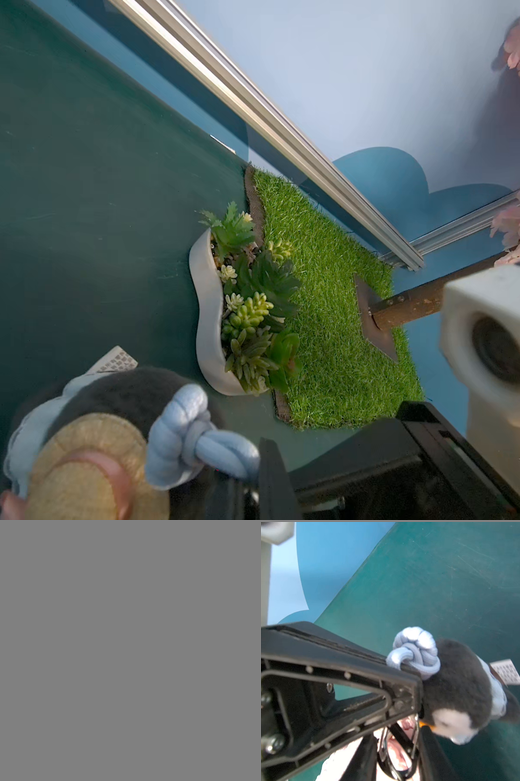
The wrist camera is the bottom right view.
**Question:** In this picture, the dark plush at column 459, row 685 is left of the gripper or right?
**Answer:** right

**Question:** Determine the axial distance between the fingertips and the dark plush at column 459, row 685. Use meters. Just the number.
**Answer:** 0.013

